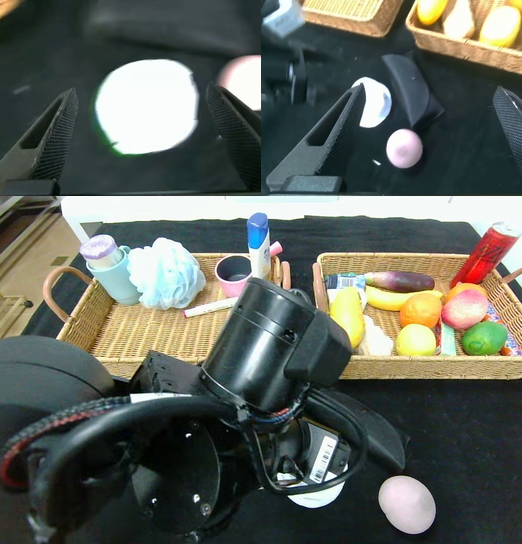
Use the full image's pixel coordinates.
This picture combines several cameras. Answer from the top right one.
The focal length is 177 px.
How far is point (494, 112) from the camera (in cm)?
31.9
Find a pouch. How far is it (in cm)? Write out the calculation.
Location: (409, 89)
Edge pixels: (397, 55), (429, 123)
Size in pixels = √((429 - 397)² + (123 - 55)²) = 75 px
True size ≈ 16.0 cm
Depth = focal length · true size / size in pixels = 177 · 16.0 / 75 = 37.8 cm
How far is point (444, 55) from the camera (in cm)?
38.1
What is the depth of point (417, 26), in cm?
36.9
